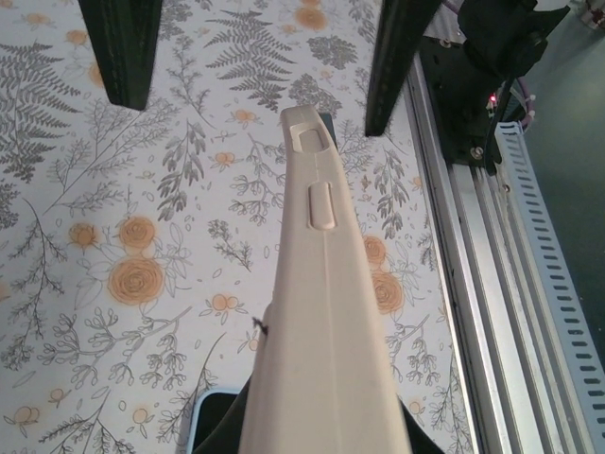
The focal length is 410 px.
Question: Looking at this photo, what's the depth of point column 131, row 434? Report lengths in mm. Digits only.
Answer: 266

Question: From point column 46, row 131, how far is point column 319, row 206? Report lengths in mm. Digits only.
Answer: 360

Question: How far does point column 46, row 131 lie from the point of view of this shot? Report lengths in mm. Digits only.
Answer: 352

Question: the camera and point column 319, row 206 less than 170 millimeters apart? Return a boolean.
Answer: True

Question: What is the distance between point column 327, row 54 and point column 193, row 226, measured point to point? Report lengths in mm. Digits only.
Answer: 278

